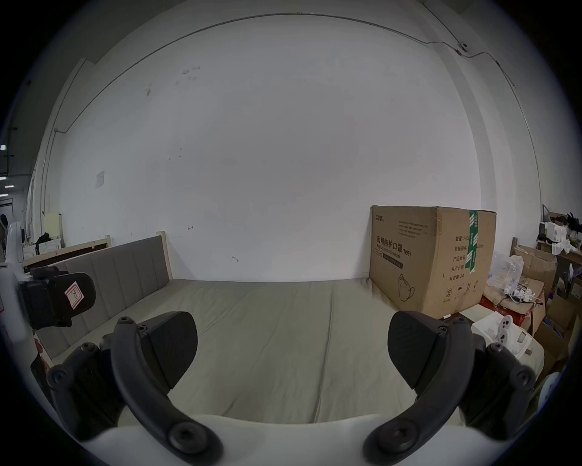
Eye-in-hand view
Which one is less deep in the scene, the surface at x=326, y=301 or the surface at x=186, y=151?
The surface at x=326, y=301 is in front.
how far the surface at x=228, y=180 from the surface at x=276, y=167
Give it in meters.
I'd say 0.327 m.
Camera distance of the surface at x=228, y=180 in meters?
Roughly 1.056 m.
